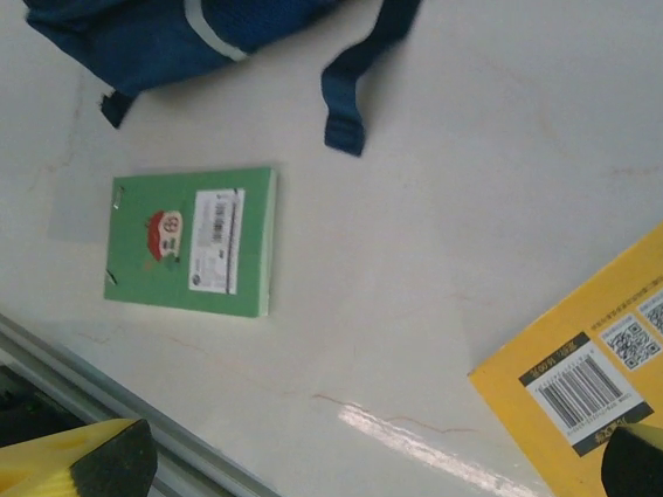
<question>In the camera's view, which direction should the gripper travel to reach the book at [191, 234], right or left?</question>
<answer>Left</answer>
<question>With the gripper at the image centre, which of its sides is more likely to bump the book, left or right?</question>
<answer>Left</answer>
<question>Which side edge, left or right, would the yellow cover at [646, 345] leave the frame through if it took the shortest horizontal path out?</question>
<answer>Right</answer>
